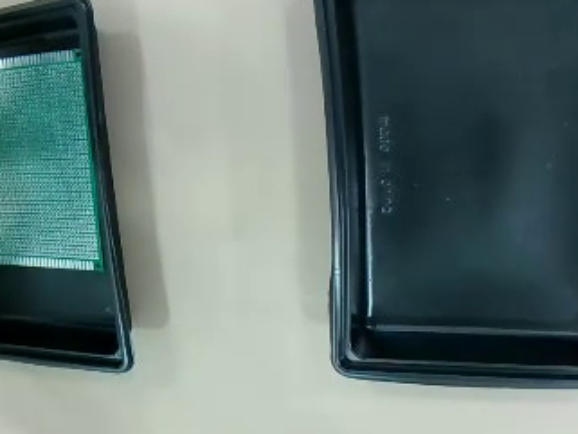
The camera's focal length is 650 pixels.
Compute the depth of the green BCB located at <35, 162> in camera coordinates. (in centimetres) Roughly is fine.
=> 33
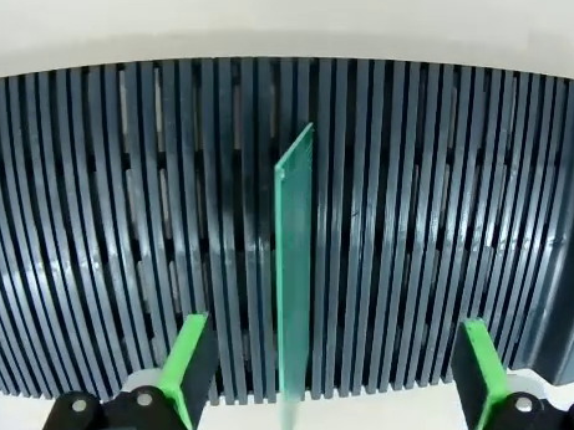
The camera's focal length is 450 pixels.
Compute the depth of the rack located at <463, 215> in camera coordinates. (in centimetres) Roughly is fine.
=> 20
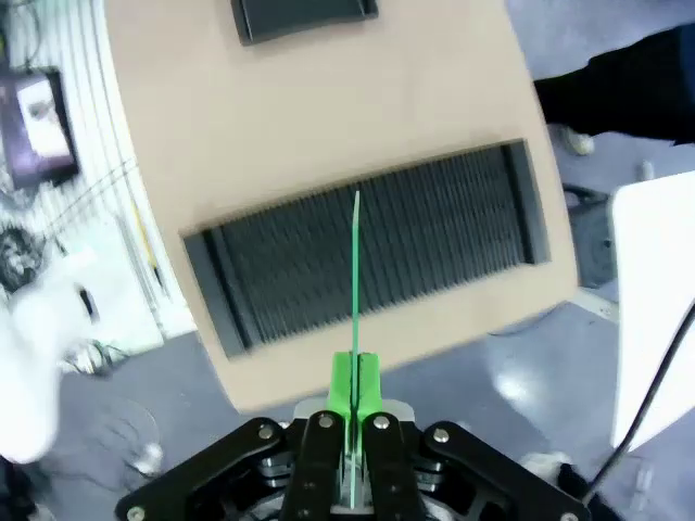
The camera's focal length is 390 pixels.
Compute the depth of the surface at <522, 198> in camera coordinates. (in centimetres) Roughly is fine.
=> 49
